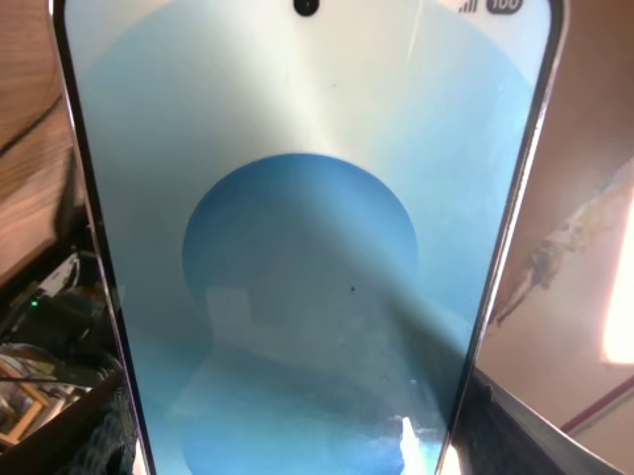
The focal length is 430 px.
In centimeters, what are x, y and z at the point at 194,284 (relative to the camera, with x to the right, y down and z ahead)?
(-2.3, 0.9, 7.8)

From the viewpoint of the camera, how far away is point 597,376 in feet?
6.88

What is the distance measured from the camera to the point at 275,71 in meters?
0.07

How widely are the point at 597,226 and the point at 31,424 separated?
2.18m

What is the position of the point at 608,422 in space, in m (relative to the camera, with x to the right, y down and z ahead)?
(1.415, 0.904, 2.135)

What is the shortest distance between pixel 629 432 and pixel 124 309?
271.5 cm

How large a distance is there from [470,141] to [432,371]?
0.153 feet

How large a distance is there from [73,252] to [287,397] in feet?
1.70

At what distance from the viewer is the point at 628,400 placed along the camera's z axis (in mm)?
2085

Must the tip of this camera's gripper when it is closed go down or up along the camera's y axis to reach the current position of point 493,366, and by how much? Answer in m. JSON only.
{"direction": "down", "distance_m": 0.622}

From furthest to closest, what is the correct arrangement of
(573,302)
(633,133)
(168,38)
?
(573,302), (633,133), (168,38)

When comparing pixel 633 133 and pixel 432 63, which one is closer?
pixel 432 63

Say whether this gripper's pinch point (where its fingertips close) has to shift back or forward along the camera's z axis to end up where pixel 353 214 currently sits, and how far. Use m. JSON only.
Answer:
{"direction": "back", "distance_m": 0.020}

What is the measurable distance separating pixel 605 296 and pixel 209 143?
236.0 cm

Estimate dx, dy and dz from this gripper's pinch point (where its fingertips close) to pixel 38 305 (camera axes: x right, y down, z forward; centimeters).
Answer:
(-29.4, 3.9, 34.9)

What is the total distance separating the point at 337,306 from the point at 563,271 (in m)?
2.25

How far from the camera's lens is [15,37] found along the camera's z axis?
0.811 ft

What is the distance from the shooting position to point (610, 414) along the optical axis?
2125 mm

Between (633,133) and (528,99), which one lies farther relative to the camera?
(633,133)

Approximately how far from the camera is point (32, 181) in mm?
369

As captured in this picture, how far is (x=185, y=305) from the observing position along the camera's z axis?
0.261ft

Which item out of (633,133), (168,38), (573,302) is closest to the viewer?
(168,38)

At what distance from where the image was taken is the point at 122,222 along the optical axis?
2.86 inches

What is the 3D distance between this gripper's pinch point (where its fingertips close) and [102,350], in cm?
41.8

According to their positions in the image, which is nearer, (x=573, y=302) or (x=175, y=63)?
(x=175, y=63)

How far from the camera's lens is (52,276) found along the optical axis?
0.48m

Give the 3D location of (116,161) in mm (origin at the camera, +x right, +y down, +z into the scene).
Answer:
(-33, -13, 69)
